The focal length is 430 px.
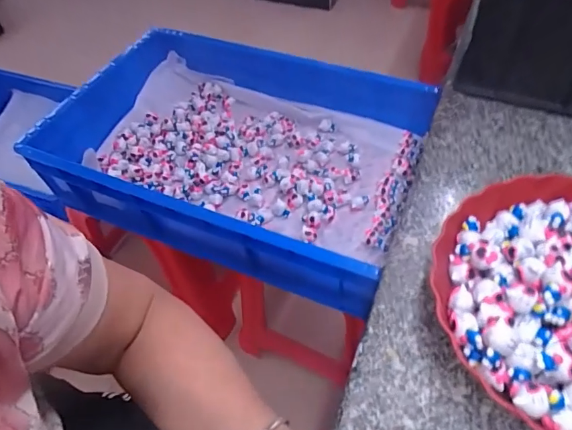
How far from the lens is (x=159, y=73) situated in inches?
38.75

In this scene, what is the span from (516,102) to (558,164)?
0.338 ft

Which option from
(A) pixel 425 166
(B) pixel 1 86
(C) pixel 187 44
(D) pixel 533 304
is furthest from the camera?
(B) pixel 1 86

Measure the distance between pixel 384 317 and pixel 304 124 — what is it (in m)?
0.560

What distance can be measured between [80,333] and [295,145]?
23.84 inches

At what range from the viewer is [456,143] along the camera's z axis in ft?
1.654

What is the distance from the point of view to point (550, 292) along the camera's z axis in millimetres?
312

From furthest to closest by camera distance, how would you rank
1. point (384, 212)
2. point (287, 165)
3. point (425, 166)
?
1. point (287, 165)
2. point (384, 212)
3. point (425, 166)

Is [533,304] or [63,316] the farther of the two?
[533,304]

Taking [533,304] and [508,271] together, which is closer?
[533,304]

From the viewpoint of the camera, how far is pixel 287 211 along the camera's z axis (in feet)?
2.357

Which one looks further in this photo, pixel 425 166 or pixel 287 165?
pixel 287 165

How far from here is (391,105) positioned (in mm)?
805

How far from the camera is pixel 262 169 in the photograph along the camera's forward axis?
789 millimetres

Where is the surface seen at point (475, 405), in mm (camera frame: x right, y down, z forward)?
(148, 149, 329)

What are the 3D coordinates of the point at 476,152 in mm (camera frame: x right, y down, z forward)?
(224, -73, 494)

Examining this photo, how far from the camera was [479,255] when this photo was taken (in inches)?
14.13

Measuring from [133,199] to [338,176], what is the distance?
0.341 m

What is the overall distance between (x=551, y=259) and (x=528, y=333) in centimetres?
6.3

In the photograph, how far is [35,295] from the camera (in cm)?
24.2

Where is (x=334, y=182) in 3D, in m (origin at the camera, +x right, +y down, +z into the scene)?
(0.087, -0.059, 0.763)

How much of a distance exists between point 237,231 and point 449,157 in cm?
28.8

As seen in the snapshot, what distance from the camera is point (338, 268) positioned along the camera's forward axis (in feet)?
1.790
